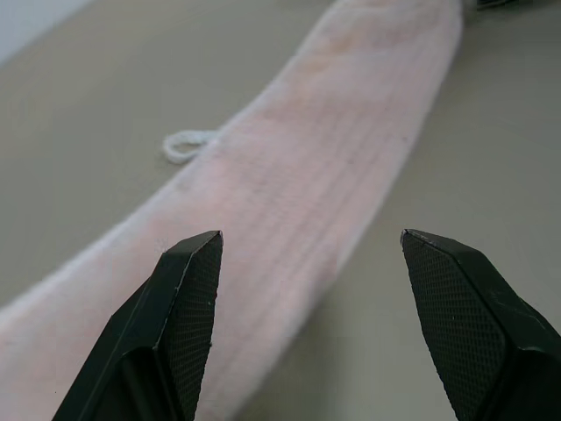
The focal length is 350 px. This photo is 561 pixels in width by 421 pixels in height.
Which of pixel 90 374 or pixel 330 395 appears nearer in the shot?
pixel 90 374

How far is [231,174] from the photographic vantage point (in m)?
0.21

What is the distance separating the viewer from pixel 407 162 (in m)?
0.19

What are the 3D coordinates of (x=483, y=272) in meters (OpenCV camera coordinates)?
(0.042, 0.013, 0.072)

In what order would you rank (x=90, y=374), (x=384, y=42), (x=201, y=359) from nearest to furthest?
(x=90, y=374) < (x=201, y=359) < (x=384, y=42)

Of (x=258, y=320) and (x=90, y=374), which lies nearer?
(x=90, y=374)

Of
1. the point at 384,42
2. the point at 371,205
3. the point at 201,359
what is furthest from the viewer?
the point at 384,42

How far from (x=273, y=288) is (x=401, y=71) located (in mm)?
172

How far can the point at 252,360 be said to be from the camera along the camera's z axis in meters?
0.14

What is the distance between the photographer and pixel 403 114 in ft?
0.68

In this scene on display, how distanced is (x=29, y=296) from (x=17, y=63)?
367 mm

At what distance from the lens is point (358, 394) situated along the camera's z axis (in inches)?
4.87

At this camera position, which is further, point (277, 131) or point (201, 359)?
point (277, 131)

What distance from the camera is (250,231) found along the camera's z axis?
6.86 inches

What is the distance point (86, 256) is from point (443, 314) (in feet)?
0.62

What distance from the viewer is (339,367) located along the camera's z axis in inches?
5.23

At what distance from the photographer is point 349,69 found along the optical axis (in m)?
0.25

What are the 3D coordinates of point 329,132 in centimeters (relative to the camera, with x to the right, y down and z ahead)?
(2.9, -4.8, 20.7)

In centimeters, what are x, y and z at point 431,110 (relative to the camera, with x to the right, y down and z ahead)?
(9.1, -6.2, 20.8)

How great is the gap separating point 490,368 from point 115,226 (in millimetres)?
200

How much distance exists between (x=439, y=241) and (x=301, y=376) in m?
0.08

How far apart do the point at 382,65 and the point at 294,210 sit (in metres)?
0.14

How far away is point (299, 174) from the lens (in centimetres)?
18.8
